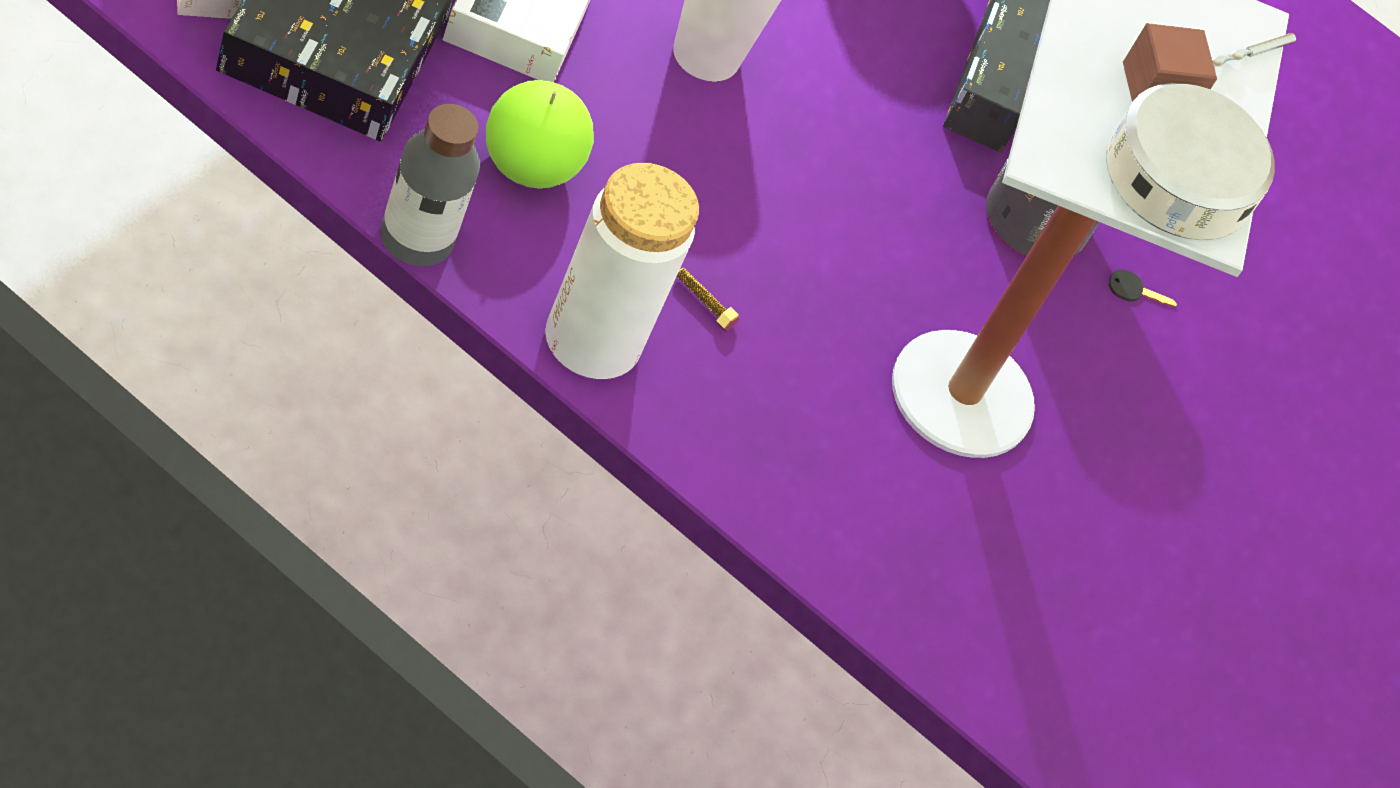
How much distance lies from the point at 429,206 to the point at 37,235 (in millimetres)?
949

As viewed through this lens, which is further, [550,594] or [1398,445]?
[550,594]

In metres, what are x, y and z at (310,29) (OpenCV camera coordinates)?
(-0.244, -0.229, 1.731)

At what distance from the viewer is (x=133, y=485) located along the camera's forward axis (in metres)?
1.398

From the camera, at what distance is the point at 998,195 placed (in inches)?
72.16

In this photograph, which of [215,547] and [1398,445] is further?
[1398,445]

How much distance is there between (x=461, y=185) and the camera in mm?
1643

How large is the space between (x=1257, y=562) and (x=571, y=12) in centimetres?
56.8

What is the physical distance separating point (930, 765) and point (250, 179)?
836 mm

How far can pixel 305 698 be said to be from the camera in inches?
55.73

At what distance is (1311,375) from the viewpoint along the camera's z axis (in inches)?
73.04

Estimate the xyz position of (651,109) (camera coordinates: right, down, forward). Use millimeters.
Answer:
(-32, -188, 1825)

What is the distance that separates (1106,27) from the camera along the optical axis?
1.536 meters

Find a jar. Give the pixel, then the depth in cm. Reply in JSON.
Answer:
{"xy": [622, 270], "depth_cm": 159.5}

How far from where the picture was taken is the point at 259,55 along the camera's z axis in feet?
5.637

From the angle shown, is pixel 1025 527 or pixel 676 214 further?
pixel 1025 527

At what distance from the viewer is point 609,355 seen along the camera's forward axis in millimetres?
1662

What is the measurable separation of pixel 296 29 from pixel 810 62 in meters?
0.366
